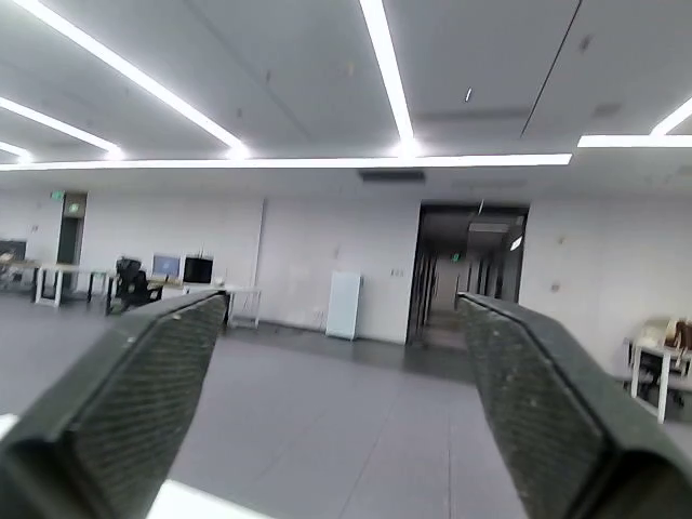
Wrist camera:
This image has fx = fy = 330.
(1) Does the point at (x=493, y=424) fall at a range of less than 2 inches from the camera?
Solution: No.
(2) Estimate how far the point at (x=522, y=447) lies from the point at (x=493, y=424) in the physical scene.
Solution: Around 0.5 inches.
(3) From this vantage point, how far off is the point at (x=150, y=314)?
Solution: Around 2.7 inches.
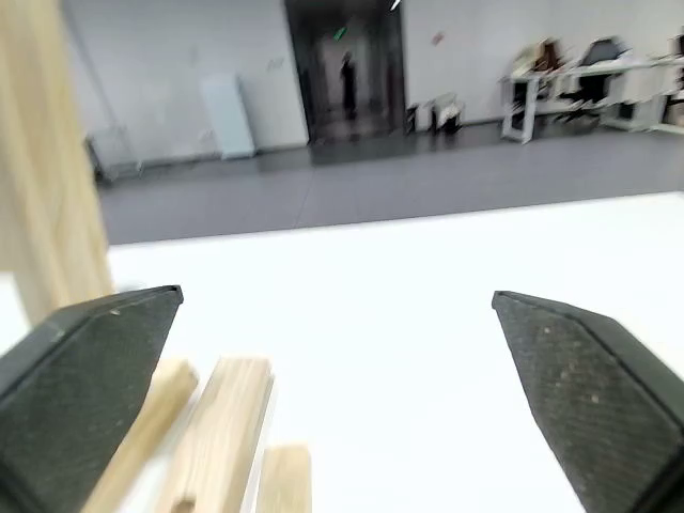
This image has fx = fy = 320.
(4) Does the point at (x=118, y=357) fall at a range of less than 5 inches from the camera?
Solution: Yes.
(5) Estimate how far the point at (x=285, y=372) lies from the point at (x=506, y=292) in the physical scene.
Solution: Around 7.3 inches.
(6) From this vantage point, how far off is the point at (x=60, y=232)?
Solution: Around 5.4 inches.
